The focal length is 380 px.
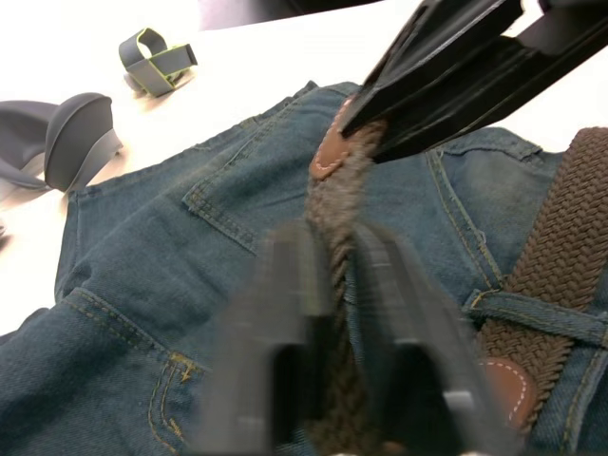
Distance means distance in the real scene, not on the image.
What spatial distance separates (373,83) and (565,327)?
117 mm

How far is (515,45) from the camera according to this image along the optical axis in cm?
9.7

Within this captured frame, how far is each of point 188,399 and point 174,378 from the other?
0.015 metres

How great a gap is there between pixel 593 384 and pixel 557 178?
0.318 ft

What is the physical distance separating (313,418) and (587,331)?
125 mm

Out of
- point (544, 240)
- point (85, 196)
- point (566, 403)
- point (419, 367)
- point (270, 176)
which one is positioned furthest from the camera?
point (85, 196)

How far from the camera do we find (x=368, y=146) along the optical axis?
0.104 meters

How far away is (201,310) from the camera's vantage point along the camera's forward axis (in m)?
0.216

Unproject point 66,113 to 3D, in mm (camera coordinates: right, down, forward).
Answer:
(-223, -107, 352)

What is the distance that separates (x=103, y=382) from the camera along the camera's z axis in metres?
0.190

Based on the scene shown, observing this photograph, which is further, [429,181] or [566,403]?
[429,181]

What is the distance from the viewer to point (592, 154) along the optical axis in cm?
17.7

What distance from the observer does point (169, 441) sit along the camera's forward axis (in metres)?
0.168

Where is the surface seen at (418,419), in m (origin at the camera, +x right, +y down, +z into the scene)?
(0.018, 0.030, 0.057)

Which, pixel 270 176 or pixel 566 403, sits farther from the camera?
pixel 270 176

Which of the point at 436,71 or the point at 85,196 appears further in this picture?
the point at 85,196

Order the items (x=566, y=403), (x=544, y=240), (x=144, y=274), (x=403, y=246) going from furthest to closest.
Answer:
(x=144, y=274) → (x=544, y=240) → (x=566, y=403) → (x=403, y=246)

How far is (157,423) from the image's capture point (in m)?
0.175

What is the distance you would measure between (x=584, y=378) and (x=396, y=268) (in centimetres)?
10.9

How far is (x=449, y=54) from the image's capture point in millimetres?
94

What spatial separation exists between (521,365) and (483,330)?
2.0 cm

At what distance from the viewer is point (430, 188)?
0.241 meters

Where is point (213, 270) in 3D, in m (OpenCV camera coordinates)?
(-0.055, 0.027, 0.232)
